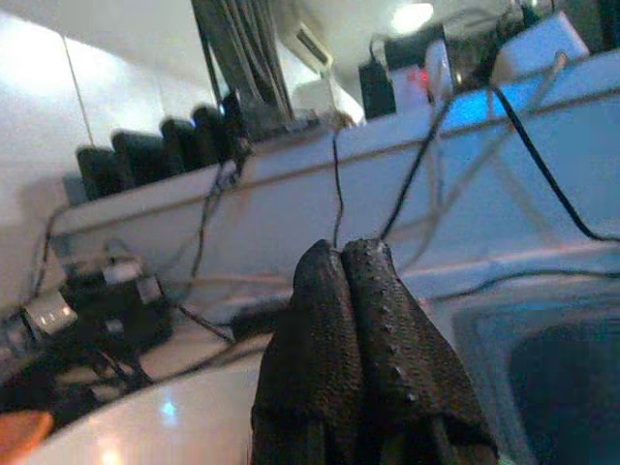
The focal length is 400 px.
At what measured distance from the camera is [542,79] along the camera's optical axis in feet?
1.308

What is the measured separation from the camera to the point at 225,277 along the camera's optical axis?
1.894 feet

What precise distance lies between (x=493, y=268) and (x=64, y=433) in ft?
1.455

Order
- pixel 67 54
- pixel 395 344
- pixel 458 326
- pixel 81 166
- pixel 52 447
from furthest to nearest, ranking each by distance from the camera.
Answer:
pixel 67 54 → pixel 81 166 → pixel 458 326 → pixel 52 447 → pixel 395 344

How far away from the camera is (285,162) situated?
51.4 centimetres

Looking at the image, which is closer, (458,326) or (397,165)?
(458,326)

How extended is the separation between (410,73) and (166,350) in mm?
502

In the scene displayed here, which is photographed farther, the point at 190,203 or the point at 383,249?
the point at 190,203

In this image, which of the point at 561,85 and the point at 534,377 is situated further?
the point at 561,85

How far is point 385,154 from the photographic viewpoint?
0.479 meters

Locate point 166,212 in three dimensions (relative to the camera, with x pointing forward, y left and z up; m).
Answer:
(0.610, 0.228, 0.029)

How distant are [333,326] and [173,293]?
60.5 cm

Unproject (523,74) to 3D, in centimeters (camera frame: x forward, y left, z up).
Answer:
(40.2, -21.9, 16.3)

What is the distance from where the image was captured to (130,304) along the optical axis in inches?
21.53

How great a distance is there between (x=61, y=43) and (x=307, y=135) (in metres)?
0.656

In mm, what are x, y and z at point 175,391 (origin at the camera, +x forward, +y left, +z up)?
(237, 83, -97)

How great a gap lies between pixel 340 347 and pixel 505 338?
353 millimetres

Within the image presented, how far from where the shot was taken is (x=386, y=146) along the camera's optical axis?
0.472 meters

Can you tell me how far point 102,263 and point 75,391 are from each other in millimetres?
295

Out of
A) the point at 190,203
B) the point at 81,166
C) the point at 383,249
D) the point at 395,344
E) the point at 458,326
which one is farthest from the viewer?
the point at 81,166

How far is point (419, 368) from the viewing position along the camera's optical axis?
0.192 ft

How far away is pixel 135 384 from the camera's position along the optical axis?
42.1 centimetres

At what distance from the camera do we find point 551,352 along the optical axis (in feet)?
1.174
